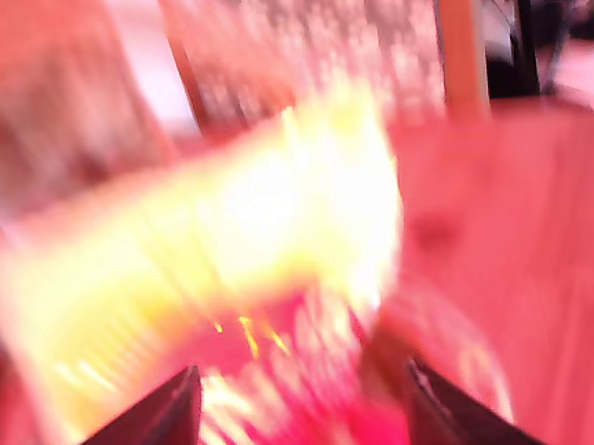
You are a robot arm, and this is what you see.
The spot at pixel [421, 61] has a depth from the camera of 55.6 cm.
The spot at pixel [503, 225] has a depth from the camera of 47.7 cm.
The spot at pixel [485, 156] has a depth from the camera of 55.7 cm.
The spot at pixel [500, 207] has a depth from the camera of 49.6 cm.
